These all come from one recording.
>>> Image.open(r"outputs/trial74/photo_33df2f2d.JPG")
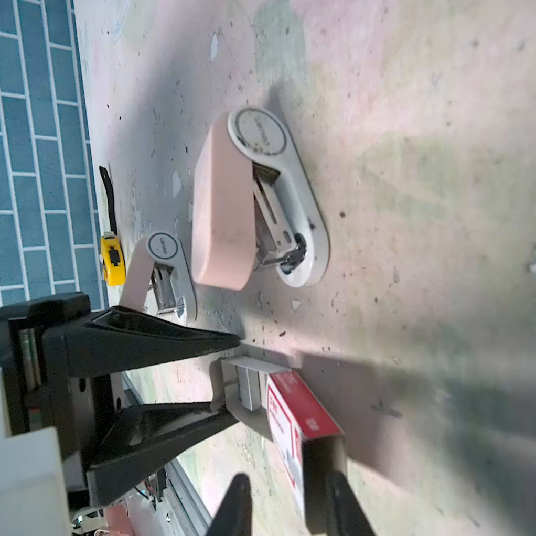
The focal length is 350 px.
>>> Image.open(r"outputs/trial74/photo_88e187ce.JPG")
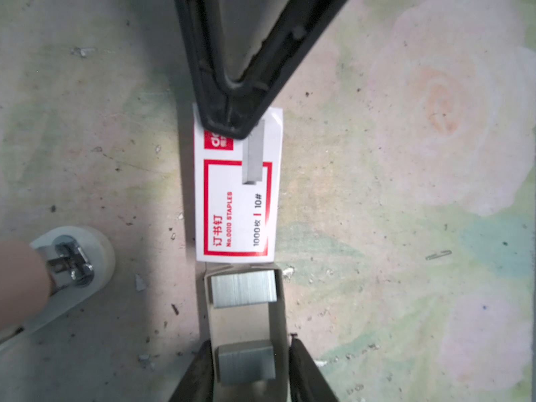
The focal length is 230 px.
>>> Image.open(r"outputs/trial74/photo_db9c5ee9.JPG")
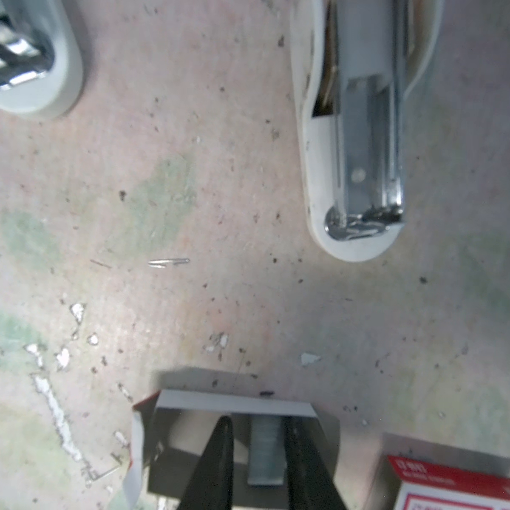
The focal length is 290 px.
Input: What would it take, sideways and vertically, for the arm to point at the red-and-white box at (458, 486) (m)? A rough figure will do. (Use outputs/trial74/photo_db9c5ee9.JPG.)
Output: Right 0.07 m, down 0.02 m
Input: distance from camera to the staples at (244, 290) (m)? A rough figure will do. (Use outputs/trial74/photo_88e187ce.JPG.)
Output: Approx. 0.08 m
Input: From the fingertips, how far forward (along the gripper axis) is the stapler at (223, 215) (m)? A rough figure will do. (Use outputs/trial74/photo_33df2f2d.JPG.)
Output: Approx. 0.05 m
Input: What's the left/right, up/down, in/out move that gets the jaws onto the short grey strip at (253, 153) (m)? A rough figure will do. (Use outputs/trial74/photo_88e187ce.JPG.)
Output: Right 0.00 m, up 0.07 m, forward 0.02 m
